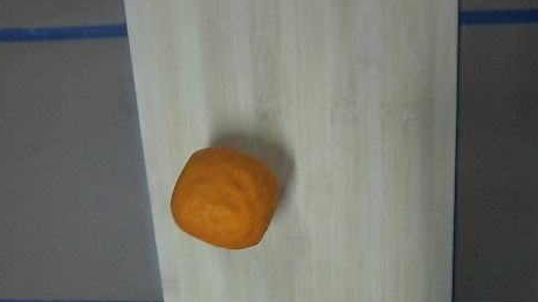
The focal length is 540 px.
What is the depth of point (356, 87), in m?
0.40
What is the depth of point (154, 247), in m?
0.46
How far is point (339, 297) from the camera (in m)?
0.45
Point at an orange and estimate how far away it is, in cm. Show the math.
Location: (226, 197)
Endpoints: (179, 176), (271, 219)
Apparent size = √((271 - 179)² + (219 - 176)²) = 102 px
True size ≈ 6.9 cm
Distance = focal length · true size / apparent size = 540 · 6.9 / 102 = 36.5 cm
